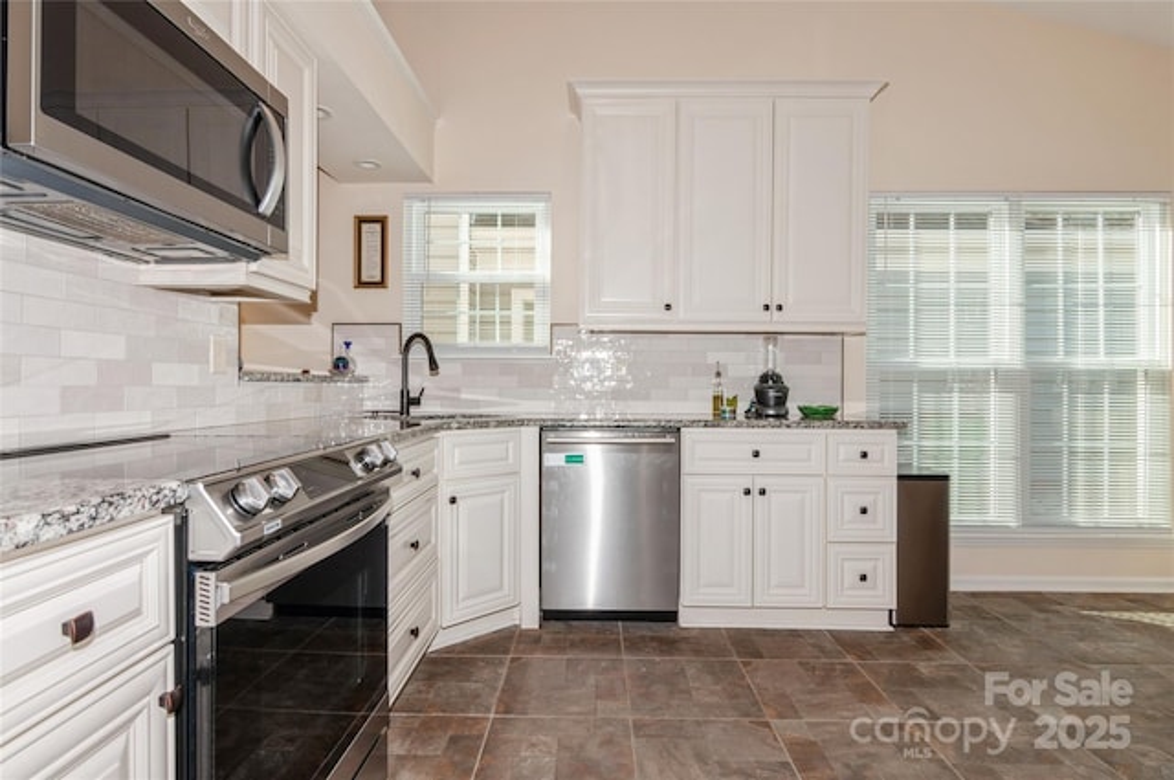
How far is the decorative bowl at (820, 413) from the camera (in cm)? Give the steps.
Endpoints: (798, 410), (838, 411)
Actual size ≈ 20.0 cm
Size in pixels = √((838 − 798)² + (411 − 410)²) = 40 px
Focal length ≈ 650 px
Distance from the camera = focal length × actual size / size in pixels = 650 × 20.0 / 40 = 325.0 cm
